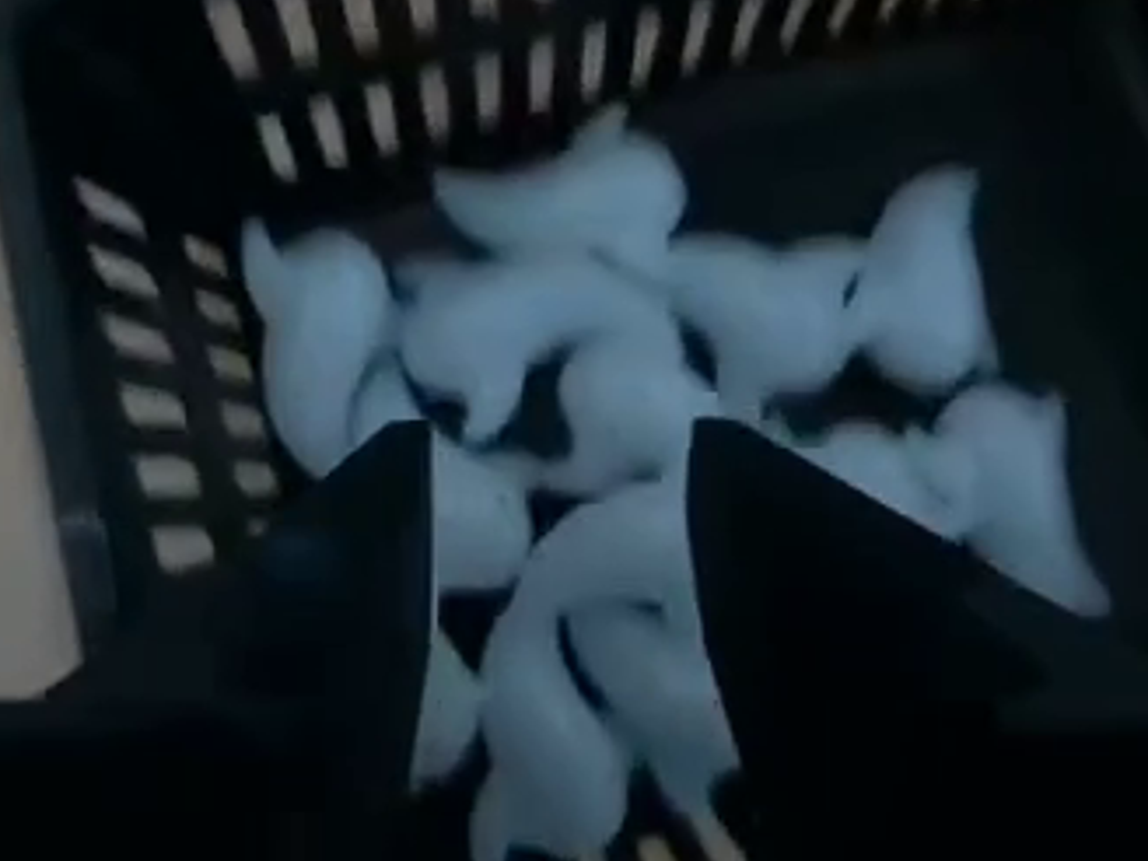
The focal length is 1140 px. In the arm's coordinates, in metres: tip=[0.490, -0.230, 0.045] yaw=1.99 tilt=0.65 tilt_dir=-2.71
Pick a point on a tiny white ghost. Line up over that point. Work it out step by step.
Tiny white ghost: at (316, 285)
Where the gripper would land: (541, 488)
Error right in the picture ≈ -0.027 m
Error up in the picture ≈ 0.023 m
Picture right, in the arm's axes = (cos(yaw), sin(yaw)) = (cos(1.99), sin(1.99)) = (-0.407, 0.913)
Picture up, in the arm's axes = (-sin(yaw), cos(yaw)) = (-0.913, -0.407)
Move = error right · picture right + error up · picture up = -0.027 · (-0.407, 0.913) + 0.023 · (-0.913, -0.407) = (-0.010, -0.034) m
Goal = tip + move = (0.490, -0.230) + (-0.010, -0.034) = (0.480, -0.264) m
Distance to move = √((-0.010)² + (-0.034)²) = 0.035 m
Lined up to begin with (within 0.02 m)? 0.035 ≥ 0.02, so no
